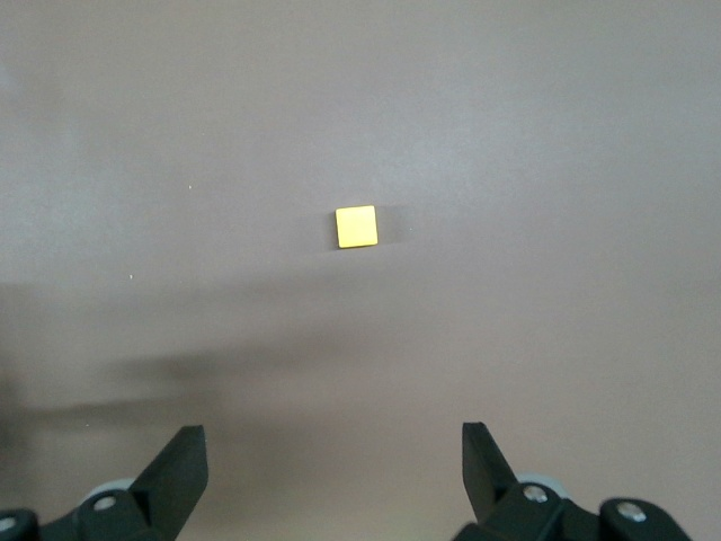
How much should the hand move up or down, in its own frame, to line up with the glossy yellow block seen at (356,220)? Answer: 8.0 centimeters up
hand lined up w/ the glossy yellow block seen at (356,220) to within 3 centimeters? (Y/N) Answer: N
